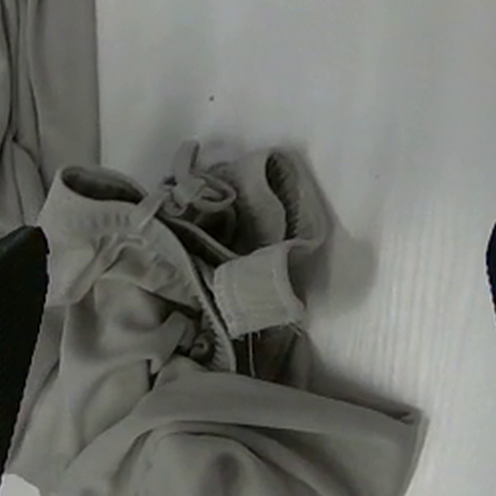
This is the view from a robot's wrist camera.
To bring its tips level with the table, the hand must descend 0.24 m.
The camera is 0.37 m above the table.
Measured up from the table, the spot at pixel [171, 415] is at 0.07 m.
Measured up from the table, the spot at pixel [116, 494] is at 0.05 m.
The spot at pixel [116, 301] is 0.05 m above the table.
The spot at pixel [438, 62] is 0.00 m above the table.
